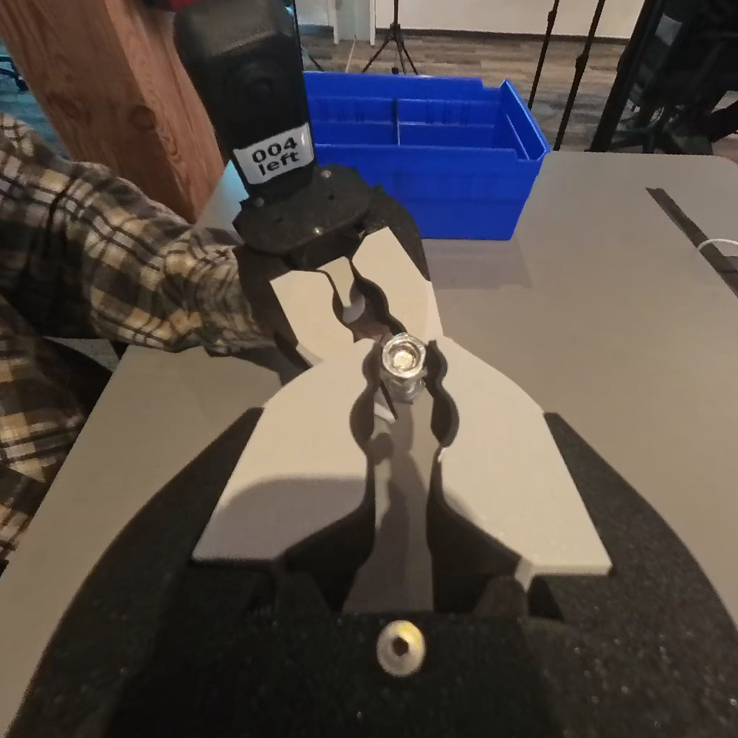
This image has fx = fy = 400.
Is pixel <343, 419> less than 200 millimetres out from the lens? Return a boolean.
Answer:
True
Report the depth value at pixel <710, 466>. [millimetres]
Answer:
265 millimetres
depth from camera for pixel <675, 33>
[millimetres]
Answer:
1571 millimetres
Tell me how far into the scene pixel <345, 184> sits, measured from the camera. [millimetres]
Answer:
221 millimetres
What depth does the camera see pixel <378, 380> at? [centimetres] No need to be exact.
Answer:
12 centimetres
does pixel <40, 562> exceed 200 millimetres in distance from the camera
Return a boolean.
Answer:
True
